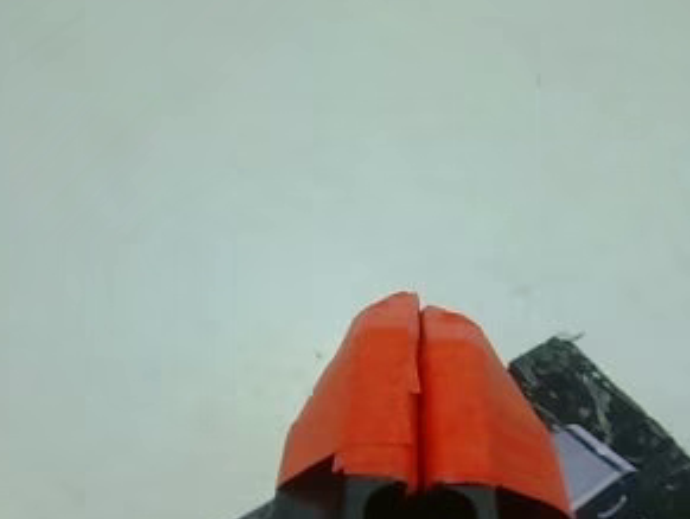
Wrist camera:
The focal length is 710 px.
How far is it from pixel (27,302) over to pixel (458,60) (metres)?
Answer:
I'd say 0.193 metres.
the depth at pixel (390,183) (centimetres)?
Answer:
It's 22.6 centimetres away.
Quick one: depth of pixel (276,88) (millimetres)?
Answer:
Estimated at 262 millimetres.
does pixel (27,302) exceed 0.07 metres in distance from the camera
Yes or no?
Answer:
Yes.
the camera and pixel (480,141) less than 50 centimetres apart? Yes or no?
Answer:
Yes.
